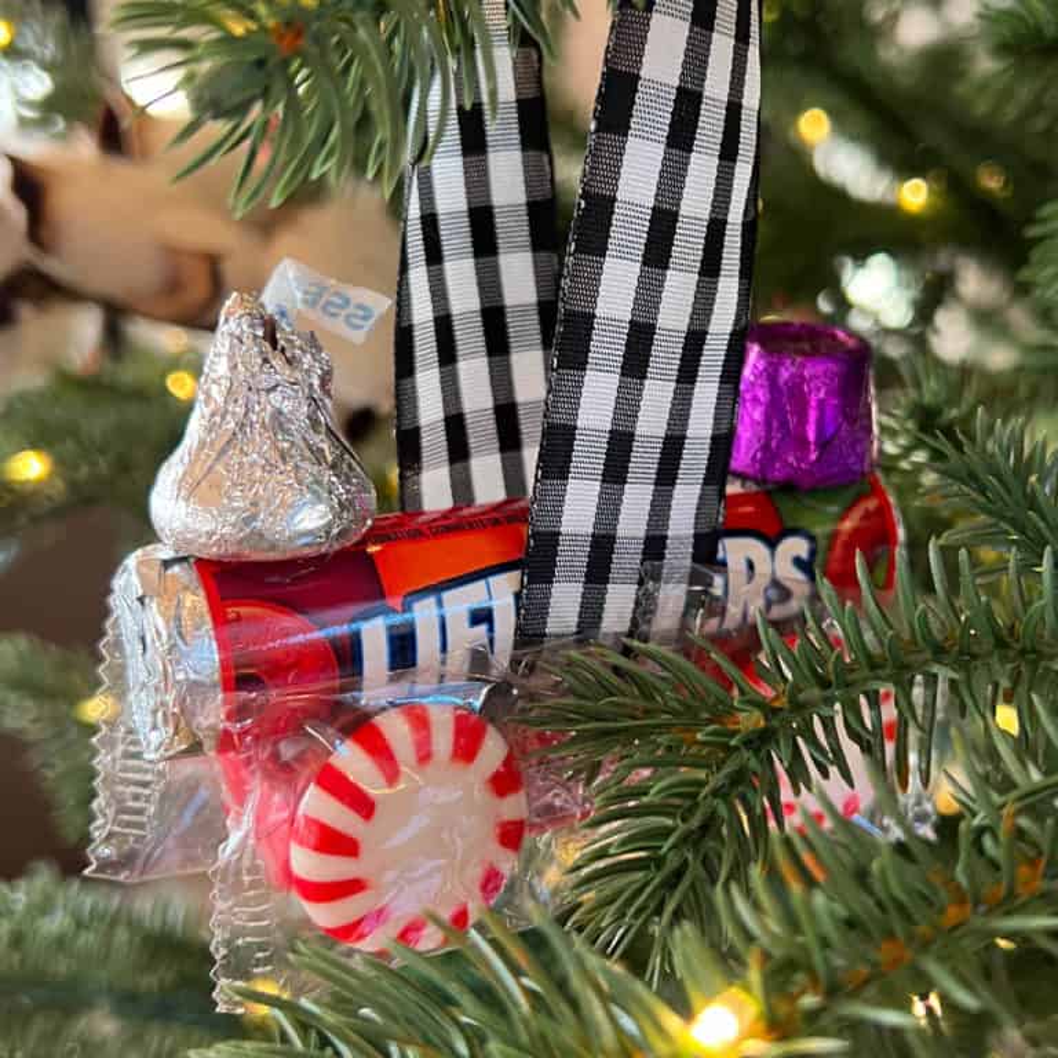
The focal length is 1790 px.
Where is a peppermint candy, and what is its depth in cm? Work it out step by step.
Position in the image: (409, 828)
Edges: (324, 930), (489, 726)
Apparent size = sqrt((489 - 324)^2 + (930 - 726)^2) = 262 px
True size: about 2.4 cm
Depth = focal length * true size / apparent size = 1790 * 2.4 / 262 = 16.4 cm
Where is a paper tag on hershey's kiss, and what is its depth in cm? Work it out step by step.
Position in the image: (321, 302)
Edges: (267, 285), (376, 320)
Apparent size = sqrt((376 - 267)^2 + (320 - 285)^2) = 114 px
True size: about 1.3 cm
Depth = focal length * true size / apparent size = 1790 * 1.3 / 114 = 20.4 cm
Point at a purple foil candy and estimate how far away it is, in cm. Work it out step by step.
Position in the image: (805, 407)
Edges: (803, 488), (806, 324)
Apparent size = sqrt((806 - 803)^2 + (488 - 324)^2) = 164 px
True size: about 1.8 cm
Depth = focal length * true size / apparent size = 1790 * 1.8 / 164 = 19.6 cm
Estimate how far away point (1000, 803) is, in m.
0.12
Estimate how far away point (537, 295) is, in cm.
19.5
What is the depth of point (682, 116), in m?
0.16
